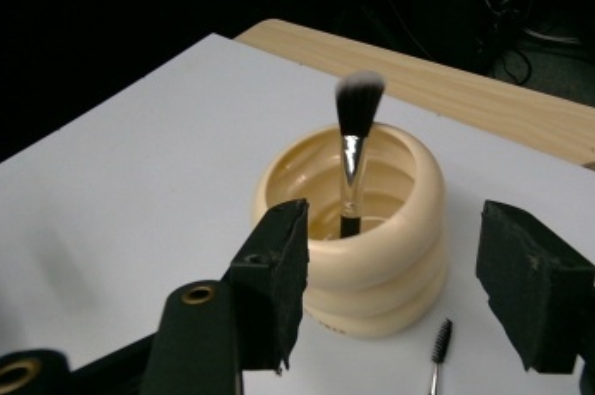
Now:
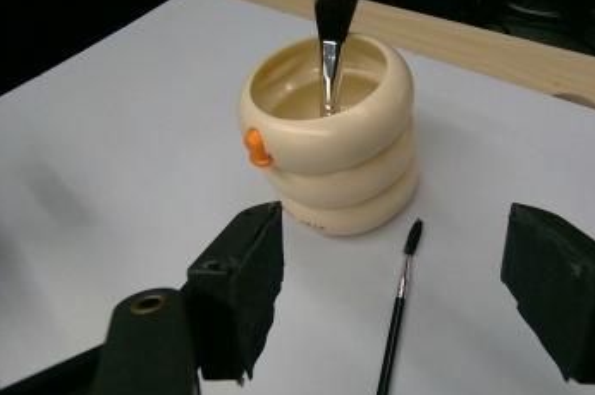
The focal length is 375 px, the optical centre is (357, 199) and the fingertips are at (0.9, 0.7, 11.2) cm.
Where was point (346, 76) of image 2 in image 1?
[370, 162]
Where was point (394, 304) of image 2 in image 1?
out of view
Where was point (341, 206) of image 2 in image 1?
[366, 315]
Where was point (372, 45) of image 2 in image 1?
[397, 138]
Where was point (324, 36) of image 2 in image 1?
[345, 131]
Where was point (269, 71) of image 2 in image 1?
[288, 161]
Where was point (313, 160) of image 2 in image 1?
[339, 279]
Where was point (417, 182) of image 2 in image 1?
[445, 276]
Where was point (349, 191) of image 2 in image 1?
[376, 303]
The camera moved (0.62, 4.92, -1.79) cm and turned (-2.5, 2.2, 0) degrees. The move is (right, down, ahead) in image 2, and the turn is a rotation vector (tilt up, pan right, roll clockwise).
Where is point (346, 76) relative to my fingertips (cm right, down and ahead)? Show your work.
In image 1: (370, 162)
Lens distortion: small
With the camera's turn undone = (370, 162) rotated by (2.5, -2.2, 0) degrees = (356, 145)
Shift in y = 145 − 76 = 69 px
Pixels from centre = 145 − 199 = -54 px
Depth = (focal length × move down − pixels from centre × move ahead) / shift = (375 × 4.92 − (-54) × (-1.79)) / 69 = (1845 − 96.66) / 69 = 1748.34 / 69 = 25.3 cm
Right of the camera = (x − centre x) × depth / focal length = (346 − 357) × 25.3 / 375 = -0.7 cm
Down from the camera = (y − centre y) × depth / focal length = (76 − 199) × 25.3 / 375 = -8.3 cm
From the fingertips = (right, down, depth) − fingertips = (-0.7, -8.3, 25.3) − (0.9, 0.7, 11.2) = (-1.6, -9.0, 14.1) cm
Between the fingers? no
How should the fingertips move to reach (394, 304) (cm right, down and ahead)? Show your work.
In image 1: out of view, so can't triangulate
Estimated depth ≈ 22.0 cm
Right of the camera = (x − centre x) × depth / focal length = (394 − 357) × 22.0 / 375 = 2.2 cm
Down from the camera = (y − centre y) × depth / focal length = (304 − 199) × 22.0 / 375 = 6.2 cm
From the fingertips = (right, down, depth) − fingertips = (2.2, 6.2, 22.0) − (0.9, 0.7, 11.2) = (1.3, 5.5, 10.8) cm
Between the fingers? no
